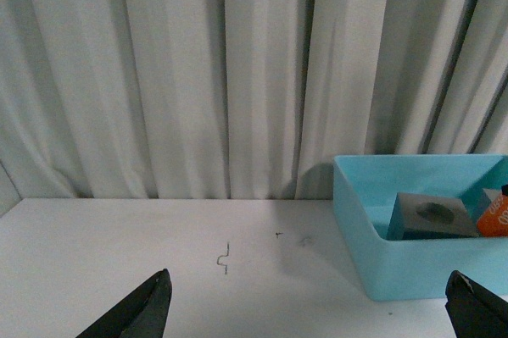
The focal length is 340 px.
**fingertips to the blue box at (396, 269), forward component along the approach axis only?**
around 22.7 cm

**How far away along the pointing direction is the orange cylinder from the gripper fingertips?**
around 25.9 cm

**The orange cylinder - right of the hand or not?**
yes

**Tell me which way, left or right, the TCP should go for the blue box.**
right

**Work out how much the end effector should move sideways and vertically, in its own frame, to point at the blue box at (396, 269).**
13.9 cm to the right and 19.7 cm down

